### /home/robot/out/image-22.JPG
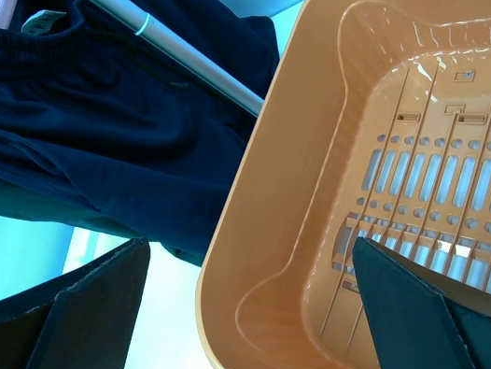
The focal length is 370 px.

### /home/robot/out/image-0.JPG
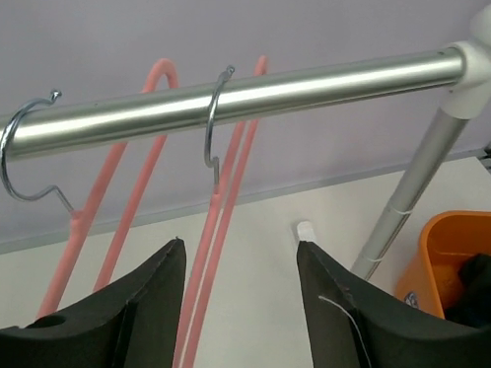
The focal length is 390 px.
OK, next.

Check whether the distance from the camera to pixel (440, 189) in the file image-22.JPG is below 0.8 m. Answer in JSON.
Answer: {"value": true}
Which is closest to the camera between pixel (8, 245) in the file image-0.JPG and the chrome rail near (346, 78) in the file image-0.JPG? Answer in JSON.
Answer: {"value": "chrome rail near (346, 78) in the file image-0.JPG"}
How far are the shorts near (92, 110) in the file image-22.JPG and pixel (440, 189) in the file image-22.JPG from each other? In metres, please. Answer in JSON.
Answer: {"value_m": 0.353}
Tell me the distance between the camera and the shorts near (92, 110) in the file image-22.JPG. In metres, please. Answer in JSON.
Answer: {"value_m": 0.366}
